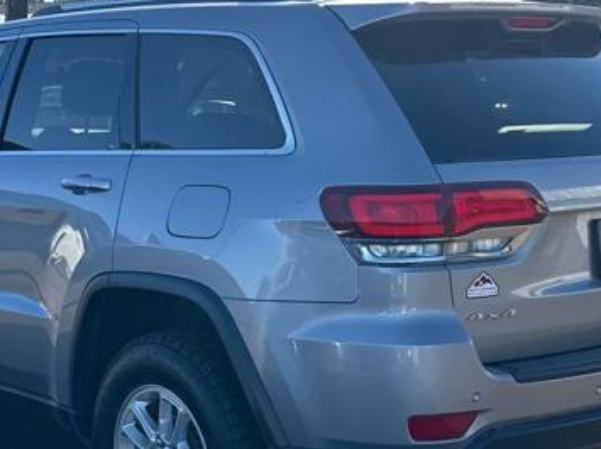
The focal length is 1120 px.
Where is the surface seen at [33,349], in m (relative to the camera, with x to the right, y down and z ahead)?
(-0.99, 0.47, 4.11)

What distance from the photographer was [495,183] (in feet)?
10.3

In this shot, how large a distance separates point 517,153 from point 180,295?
1088 mm

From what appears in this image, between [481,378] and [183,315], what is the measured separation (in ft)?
3.40

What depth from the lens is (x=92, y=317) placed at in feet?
12.6

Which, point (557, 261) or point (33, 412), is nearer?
point (557, 261)

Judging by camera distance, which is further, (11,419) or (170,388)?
(11,419)

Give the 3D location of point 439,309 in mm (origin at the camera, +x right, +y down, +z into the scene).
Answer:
(373, 229, 3060)

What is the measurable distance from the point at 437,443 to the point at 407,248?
1.77 ft

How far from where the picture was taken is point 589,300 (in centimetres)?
337

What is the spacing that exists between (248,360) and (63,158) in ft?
3.98

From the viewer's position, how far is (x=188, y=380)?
136 inches

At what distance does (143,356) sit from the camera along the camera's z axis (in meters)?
3.61

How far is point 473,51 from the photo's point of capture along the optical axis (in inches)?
140

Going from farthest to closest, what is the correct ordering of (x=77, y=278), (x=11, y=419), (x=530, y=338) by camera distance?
(x=11, y=419) → (x=77, y=278) → (x=530, y=338)

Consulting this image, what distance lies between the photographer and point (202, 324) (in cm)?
358

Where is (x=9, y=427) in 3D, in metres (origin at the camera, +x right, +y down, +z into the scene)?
(-1.39, 0.97, 5.26)

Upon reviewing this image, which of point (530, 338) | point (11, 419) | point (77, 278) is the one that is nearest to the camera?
point (530, 338)

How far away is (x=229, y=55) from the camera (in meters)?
3.67

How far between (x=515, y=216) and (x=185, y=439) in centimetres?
128

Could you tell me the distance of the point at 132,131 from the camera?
12.7 ft

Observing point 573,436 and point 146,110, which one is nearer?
point 573,436

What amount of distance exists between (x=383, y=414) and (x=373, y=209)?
56 centimetres
